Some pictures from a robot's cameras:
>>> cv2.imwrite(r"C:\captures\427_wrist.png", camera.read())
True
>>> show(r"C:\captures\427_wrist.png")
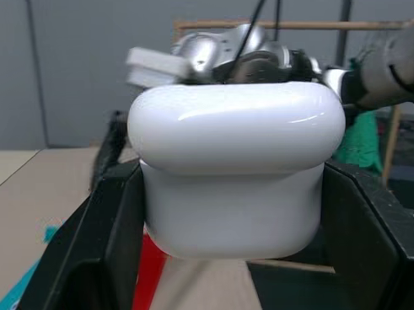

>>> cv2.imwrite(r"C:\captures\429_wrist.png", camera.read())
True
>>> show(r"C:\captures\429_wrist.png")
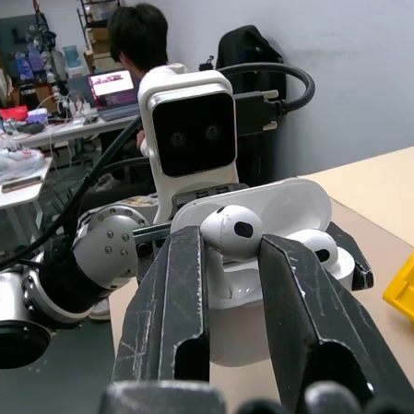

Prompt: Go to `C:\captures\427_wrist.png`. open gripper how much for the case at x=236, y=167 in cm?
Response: I'd put it at 4.8 centimetres.

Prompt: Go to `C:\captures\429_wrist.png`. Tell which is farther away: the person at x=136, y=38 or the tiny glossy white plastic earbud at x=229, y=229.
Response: That would be the person.

